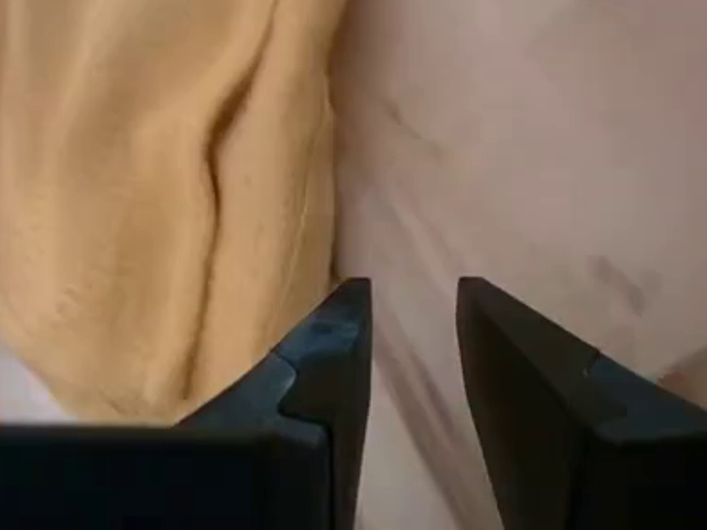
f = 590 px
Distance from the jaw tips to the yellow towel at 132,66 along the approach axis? Around 9.5 cm forward.
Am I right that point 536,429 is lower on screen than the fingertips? Yes.
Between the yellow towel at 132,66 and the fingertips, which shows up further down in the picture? The fingertips are further down in the picture.
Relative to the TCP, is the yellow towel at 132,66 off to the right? No.
